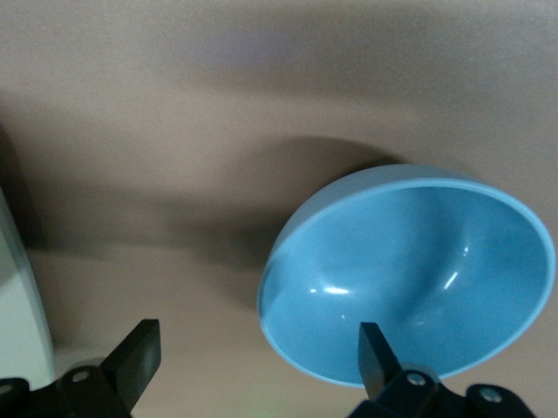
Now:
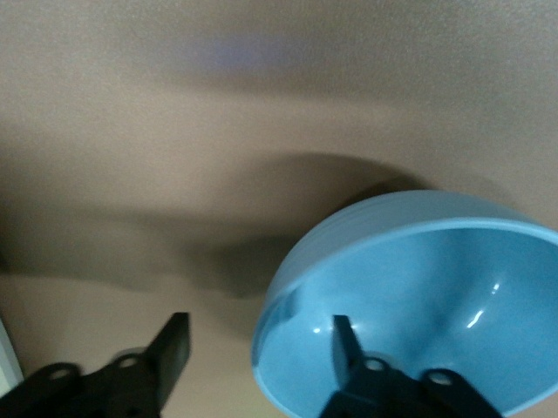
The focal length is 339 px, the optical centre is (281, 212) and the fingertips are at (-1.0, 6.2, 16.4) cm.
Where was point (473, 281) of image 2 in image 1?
[449, 246]
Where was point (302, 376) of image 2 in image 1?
[305, 334]
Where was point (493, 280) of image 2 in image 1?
[465, 244]
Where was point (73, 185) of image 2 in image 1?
[106, 164]
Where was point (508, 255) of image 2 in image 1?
[478, 221]
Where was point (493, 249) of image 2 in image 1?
[464, 215]
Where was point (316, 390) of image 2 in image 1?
[318, 344]
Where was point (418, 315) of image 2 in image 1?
[403, 278]
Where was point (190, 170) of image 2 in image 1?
[206, 151]
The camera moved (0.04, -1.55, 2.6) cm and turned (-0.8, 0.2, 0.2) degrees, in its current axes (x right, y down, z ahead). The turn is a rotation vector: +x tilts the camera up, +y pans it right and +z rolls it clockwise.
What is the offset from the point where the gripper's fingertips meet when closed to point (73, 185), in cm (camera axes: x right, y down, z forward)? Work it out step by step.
Match in image 1: (106, 164)
Lens distortion: small
With the camera's turn undone = (106, 164) rotated by (0.8, -0.2, -0.2) degrees = (104, 160)
Parallax in x = 104 - 73 = 31 px
Pixels from centre = 104 - 281 = -177 px
Depth = (focal length × move right - pixels from centre × move ahead) / parallax = (339 × 0.04 - (-177) × 2.6) / 31 = (13.56 - (-460.2)) / 31 = 473.76 / 31 = 15.3 cm
Right of the camera = (x - centre x) × depth / focal length = (73 - 281) × 15.3 / 339 = -9.4 cm
Down from the camera = (y - centre y) × depth / focal length = (185 - 212) × 15.3 / 339 = -1.2 cm
Offset = (right, down, depth) - fingertips = (-9.4, -1.2, 15.3) - (-1.0, 6.2, 16.4) = (-8.4, -7.4, -1.1) cm
Is that point where the fingertips would close? no
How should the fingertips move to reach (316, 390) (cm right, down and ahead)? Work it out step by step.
Match in image 1: (318, 344)
Lens distortion: small
With the camera's turn undone = (318, 344) rotated by (0.8, -0.2, -0.2) degrees = (317, 338)
Parallax in y = 338 - 390 = -52 px
Pixels from centre = 338 - 212 = 126 px
Depth = (focal length × move down - pixels from centre × move ahead) / parallax = (339 × (-1.55) - 126 × 2.6) / (-52) = (-525.45 - 327.6) / (-52) = -853.05 / (-52) = 16.4 cm
Right of the camera = (x - centre x) × depth / focal length = (316 - 281) × 16.4 / 339 = 1.7 cm
Down from the camera = (y - centre y) × depth / focal length = (390 - 212) × 16.4 / 339 = 8.6 cm
Offset = (right, down, depth) - fingertips = (1.7, 8.6, 16.4) - (-1.0, 6.2, 16.4) = (2.7, 2.4, 0.0) cm
Is that point where the fingertips would close? no
